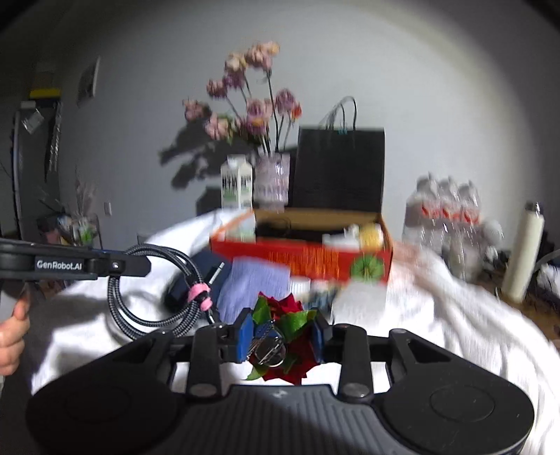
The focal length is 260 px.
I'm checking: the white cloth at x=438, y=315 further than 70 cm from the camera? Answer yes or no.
no
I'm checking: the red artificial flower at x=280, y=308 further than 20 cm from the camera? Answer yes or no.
no
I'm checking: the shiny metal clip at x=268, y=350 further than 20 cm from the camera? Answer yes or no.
no
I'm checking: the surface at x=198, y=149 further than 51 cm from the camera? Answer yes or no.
yes
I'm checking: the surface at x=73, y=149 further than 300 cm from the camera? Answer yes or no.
no
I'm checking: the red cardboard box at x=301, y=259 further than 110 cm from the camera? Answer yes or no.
no
